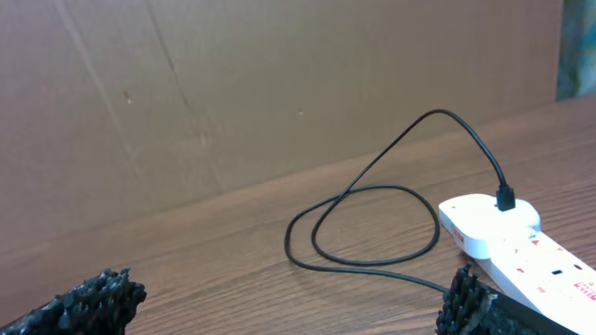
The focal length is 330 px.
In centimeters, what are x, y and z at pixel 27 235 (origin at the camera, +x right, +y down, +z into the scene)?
(-57.0, 14.4, 66.8)

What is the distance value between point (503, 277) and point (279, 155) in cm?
43.3

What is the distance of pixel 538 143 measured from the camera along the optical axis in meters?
0.510

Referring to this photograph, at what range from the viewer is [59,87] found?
56.3 cm

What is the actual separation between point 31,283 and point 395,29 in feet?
2.466

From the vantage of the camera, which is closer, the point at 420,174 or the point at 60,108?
the point at 420,174

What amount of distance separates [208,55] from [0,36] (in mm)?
341

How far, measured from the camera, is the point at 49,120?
22.95 inches

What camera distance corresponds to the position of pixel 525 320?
0.066 m

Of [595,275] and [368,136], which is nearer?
[595,275]

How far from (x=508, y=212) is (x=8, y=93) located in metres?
0.769

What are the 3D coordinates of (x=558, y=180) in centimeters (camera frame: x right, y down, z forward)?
(33.0, 1.7, 41.6)

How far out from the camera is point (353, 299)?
328 mm

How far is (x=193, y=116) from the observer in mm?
598

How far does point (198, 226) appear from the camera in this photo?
551 mm

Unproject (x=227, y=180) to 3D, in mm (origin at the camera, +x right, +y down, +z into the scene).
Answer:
(-141, 26, 649)

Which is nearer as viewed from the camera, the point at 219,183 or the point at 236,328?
the point at 236,328

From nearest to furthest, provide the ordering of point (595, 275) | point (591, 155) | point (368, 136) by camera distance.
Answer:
point (595, 275) < point (591, 155) < point (368, 136)

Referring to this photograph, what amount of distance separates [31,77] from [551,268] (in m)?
0.768

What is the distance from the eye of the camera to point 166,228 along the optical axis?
0.580 m

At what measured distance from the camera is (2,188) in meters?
0.625

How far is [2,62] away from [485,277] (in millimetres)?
774

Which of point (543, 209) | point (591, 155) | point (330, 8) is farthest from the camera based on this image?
point (330, 8)
